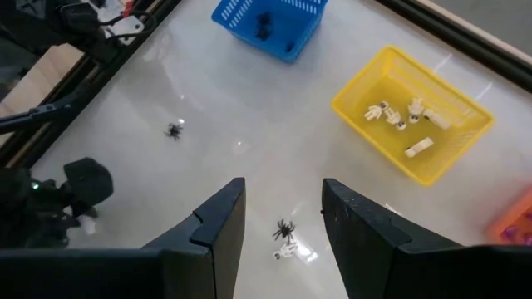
To set a sponge in the same half of the image as the part of the yellow basket seen at (394, 80), should the robot put it in the left or right half?
right
To set a cup down right next to the yellow basket seen at (394, 80), which side of the image should it go on, right or left?
right
